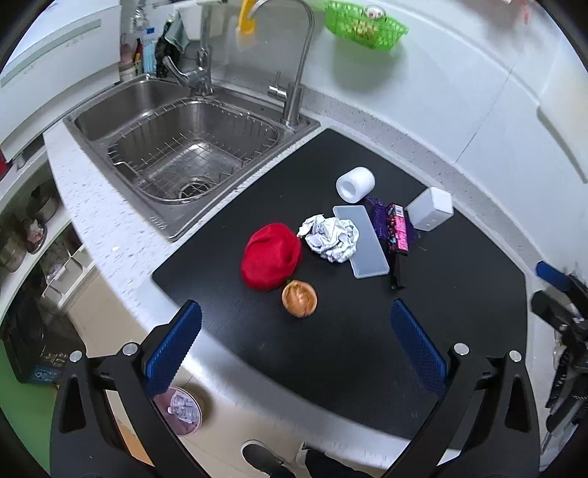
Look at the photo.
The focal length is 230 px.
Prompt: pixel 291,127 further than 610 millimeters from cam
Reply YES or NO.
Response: NO

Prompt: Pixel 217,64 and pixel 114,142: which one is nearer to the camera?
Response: Pixel 114,142

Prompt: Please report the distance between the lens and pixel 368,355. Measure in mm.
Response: 213 millimeters

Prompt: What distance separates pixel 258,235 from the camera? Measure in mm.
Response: 208 millimeters

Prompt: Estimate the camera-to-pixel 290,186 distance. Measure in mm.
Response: 328 millimeters

